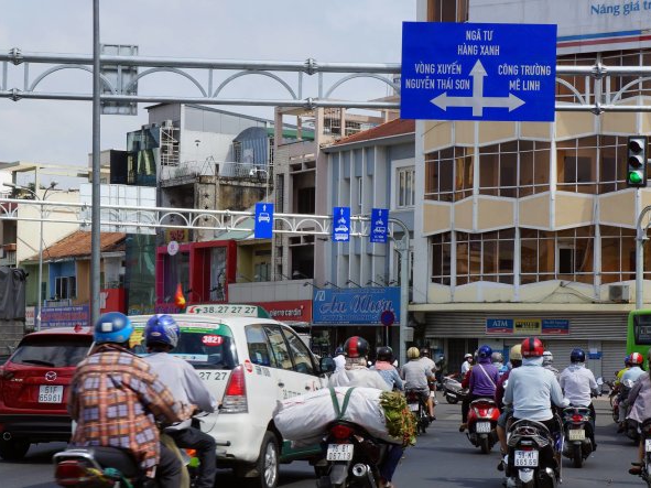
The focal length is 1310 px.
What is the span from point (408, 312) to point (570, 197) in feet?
26.6

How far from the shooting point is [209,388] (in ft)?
40.1

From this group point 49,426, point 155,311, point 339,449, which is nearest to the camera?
point 339,449

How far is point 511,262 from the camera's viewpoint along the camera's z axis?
4855 centimetres

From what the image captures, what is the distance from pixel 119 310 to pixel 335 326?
1967 centimetres

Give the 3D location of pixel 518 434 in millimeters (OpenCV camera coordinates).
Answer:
(1847, 1826, 12591)

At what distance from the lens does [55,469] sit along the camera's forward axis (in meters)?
7.15

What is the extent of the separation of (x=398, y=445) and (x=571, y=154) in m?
38.0

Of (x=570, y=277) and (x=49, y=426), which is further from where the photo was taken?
(x=570, y=277)

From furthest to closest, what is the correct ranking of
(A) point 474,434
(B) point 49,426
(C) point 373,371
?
(A) point 474,434, (B) point 49,426, (C) point 373,371

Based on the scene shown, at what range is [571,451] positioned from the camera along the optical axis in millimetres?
17729

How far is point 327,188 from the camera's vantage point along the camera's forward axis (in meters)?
58.0

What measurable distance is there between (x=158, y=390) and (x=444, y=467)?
10252mm

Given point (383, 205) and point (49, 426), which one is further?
point (383, 205)

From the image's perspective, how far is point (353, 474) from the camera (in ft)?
33.2

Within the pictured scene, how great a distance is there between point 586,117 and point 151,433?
40614 millimetres

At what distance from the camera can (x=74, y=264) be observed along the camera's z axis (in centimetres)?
7527

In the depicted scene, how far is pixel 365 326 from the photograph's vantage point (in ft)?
180

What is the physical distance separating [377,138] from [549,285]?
11158 millimetres

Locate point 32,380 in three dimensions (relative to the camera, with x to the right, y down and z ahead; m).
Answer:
(-3.56, 1.66, 15.98)

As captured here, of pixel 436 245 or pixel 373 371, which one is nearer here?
pixel 373 371

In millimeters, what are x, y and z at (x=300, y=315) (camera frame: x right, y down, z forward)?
(-1112, 3143, 57689)

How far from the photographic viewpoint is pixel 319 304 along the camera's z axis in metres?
56.8
